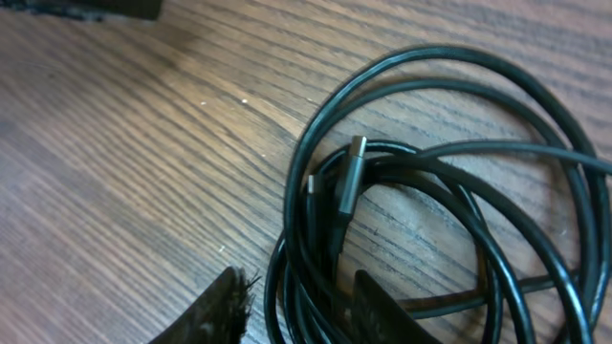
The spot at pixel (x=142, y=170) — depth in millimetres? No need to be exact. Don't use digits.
one hundred forty-two millimetres

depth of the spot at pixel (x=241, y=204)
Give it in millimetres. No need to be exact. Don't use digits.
one hundred thirty-three millimetres

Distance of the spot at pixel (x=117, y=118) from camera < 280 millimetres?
yes

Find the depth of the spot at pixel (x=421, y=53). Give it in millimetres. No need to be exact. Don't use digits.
one hundred twenty-six millimetres

